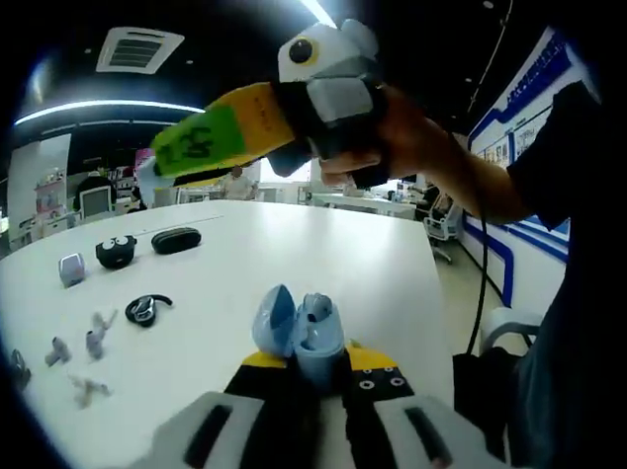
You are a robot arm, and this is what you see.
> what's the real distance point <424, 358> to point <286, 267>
About 18.9 cm
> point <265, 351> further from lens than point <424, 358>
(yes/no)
No
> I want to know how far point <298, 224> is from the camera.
About 51.7 cm
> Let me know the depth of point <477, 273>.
About 208.2 cm
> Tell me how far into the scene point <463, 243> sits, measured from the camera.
About 304.3 cm
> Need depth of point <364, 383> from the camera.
About 6.6 cm
